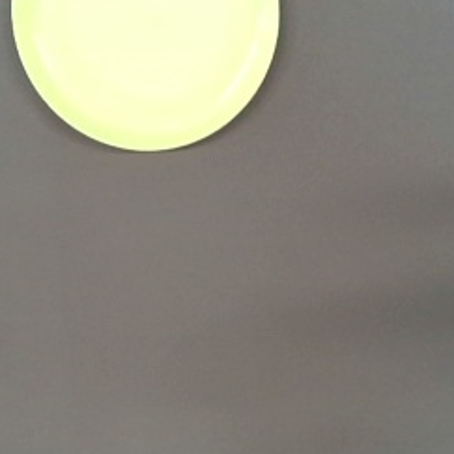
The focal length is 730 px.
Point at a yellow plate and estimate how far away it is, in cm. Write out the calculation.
Position in the image: (144, 8)
Endpoints: (12, 12), (279, 12)
Apparent size = 279 - 12 = 267 px
Physical size: about 18.5 cm
Distance = focal length * physical size / apparent size = 730 * 18.5 / 267 = 50.6 cm
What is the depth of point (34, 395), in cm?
60.4
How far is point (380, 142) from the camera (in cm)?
54.4
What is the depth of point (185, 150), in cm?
54.5
